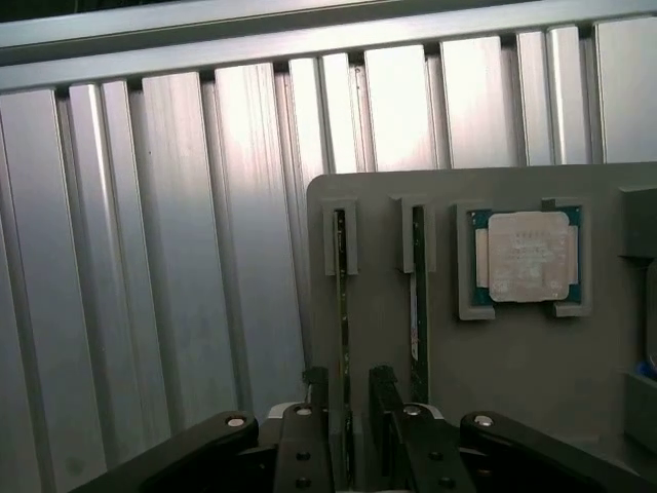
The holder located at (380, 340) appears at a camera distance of 20.7 centimetres.
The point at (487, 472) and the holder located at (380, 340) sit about 11.4 centimetres from each other.
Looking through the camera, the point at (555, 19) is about 20.6 centimetres away.
